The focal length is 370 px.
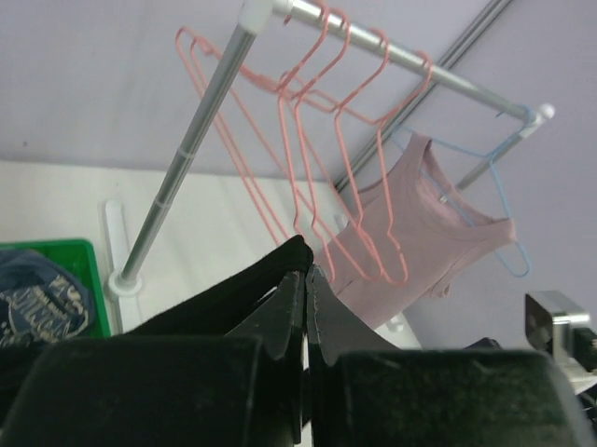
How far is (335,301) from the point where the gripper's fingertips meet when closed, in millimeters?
50

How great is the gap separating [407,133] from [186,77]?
627 millimetres

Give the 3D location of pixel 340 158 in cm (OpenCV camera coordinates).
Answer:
(11.7, -20.4, 113.7)

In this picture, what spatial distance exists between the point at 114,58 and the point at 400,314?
896 millimetres

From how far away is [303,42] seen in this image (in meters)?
0.73

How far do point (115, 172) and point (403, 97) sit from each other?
0.76 metres

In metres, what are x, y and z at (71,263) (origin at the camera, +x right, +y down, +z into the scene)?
(-0.393, 0.066, 0.612)

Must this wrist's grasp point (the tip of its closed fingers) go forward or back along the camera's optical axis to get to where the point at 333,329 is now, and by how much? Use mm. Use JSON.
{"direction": "back", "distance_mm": 69}

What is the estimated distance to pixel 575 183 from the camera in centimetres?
72.8

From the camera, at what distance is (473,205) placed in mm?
890

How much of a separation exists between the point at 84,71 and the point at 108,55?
0.05 m

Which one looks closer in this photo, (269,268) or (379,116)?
(269,268)

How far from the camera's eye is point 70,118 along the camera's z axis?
66.9 centimetres

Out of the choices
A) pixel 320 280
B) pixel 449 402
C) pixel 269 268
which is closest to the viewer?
pixel 449 402

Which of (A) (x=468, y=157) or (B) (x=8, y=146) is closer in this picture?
(B) (x=8, y=146)

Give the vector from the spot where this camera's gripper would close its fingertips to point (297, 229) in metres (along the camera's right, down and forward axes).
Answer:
(-0.018, -0.005, 0.830)

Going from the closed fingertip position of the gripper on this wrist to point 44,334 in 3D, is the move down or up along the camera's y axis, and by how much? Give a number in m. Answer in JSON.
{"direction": "down", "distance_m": 0.135}

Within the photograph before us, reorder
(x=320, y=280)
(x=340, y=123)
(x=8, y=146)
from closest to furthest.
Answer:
(x=320, y=280)
(x=8, y=146)
(x=340, y=123)

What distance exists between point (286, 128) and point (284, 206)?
217 mm

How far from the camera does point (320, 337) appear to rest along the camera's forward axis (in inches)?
2.96

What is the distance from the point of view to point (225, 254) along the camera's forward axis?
814 mm

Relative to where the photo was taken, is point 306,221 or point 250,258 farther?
point 306,221

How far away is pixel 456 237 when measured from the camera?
2.315 ft

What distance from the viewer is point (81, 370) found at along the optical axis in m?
0.03

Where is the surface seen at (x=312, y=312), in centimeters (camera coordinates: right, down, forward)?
(0.2, 2.2, 9.3)

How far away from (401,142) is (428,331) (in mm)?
542

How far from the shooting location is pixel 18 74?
0.57 meters
